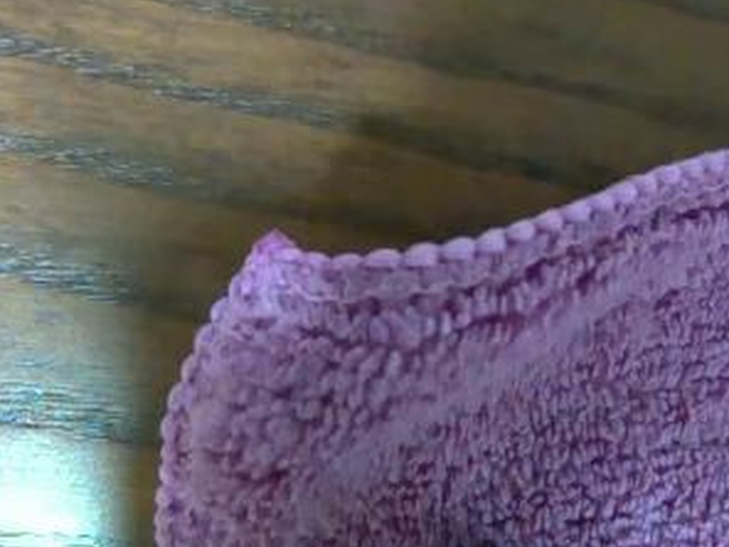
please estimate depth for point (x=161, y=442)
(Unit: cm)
9.3 centimetres
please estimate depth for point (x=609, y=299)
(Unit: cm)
8.9 centimetres
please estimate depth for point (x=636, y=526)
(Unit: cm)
9.1 centimetres
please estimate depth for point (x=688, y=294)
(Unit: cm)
9.0 centimetres
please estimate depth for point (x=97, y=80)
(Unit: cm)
9.1 centimetres
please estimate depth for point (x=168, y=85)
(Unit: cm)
9.1 centimetres
